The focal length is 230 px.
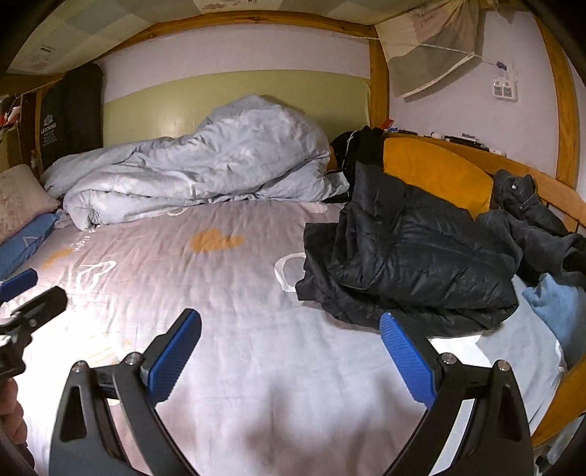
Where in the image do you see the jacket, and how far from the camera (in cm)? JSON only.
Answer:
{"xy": [414, 256], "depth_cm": 21.5}

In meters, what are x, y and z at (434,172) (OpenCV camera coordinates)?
(0.435, -0.228, 0.555)

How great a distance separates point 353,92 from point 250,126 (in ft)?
2.335

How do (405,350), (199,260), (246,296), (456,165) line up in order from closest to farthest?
(405,350)
(246,296)
(199,260)
(456,165)

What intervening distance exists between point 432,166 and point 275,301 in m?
0.613

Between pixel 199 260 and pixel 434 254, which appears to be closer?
pixel 434 254

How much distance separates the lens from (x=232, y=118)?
2.120 feet

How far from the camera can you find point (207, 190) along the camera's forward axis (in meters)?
0.645

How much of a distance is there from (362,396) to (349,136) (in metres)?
0.979

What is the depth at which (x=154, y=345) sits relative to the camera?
73mm

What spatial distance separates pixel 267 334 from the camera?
268mm

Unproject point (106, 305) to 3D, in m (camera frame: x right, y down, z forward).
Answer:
(-0.337, 0.107, 0.295)

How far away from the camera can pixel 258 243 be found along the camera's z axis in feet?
1.570

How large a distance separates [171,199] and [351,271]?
639mm

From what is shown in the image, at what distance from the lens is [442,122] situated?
2.173 ft

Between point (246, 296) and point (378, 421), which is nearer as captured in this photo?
point (378, 421)

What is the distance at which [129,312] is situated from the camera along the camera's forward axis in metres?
0.289

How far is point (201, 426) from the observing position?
155 mm
